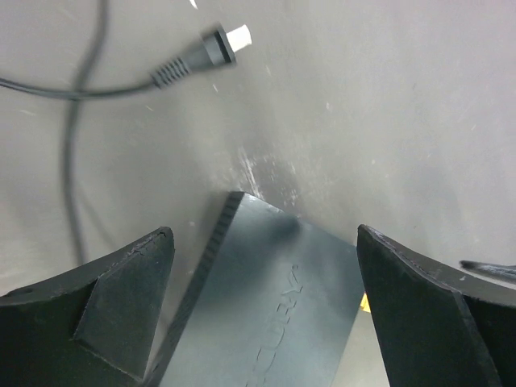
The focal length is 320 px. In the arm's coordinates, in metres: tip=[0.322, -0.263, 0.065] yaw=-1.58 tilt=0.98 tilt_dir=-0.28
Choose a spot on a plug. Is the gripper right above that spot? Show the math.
Plug: at (215, 50)
Where the gripper would land: (249, 231)
Gap right in the picture: about -0.021 m
Gap up in the picture: about 0.094 m
Picture right, in the arm's axes = (cos(yaw), sin(yaw)) = (cos(-1.58), sin(-1.58)) = (-0.009, -1.000)
Picture up, in the arm's axes = (-sin(yaw), cos(yaw)) = (1.000, -0.009)
Move = gap right * picture right + gap up * picture up = -0.021 * (-0.009, -1.000) + 0.094 * (1.000, -0.009) = (0.094, 0.020) m
Target = tip + move = (0.322, -0.263) + (0.094, 0.020) = (0.416, -0.243) m
Distance to move = sqrt(0.094^2 + 0.020^2) = 0.096 m
Lined up (within 0.02 m)? 0.096 >= 0.02, so no
